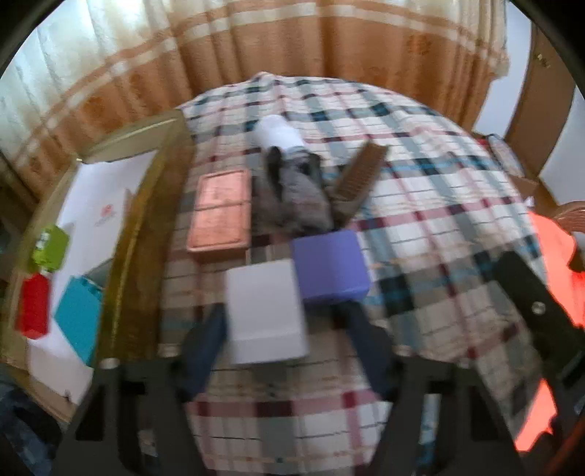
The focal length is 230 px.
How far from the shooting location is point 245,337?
92mm

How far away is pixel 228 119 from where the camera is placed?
24.0cm

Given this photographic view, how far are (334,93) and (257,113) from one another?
0.369 ft

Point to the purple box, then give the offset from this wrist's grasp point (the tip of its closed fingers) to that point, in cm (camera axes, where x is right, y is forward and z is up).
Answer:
(329, 267), offset (2.2, -2.1, 2.6)

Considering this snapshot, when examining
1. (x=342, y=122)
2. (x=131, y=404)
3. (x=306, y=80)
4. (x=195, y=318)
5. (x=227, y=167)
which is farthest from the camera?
(x=306, y=80)

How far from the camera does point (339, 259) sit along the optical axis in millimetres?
111

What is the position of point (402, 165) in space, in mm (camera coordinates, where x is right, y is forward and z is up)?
(108, 177, 79)

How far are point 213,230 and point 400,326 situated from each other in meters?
0.131

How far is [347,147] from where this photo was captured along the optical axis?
0.195 meters

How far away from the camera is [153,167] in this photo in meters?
0.135

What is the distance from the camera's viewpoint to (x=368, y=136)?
0.202 m

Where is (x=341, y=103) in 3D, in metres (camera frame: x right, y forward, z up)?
(0.071, 0.238, 0.189)

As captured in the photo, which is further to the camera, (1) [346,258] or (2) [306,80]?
(2) [306,80]

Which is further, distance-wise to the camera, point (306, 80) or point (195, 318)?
point (306, 80)

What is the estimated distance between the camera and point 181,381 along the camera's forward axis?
61 mm

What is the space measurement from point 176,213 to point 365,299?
6.37 inches

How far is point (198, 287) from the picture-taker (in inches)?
5.53

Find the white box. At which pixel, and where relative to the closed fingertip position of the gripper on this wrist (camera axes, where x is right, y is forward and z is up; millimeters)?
(267, 311), offset (-8, -35, 8)

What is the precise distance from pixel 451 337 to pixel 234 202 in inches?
6.65
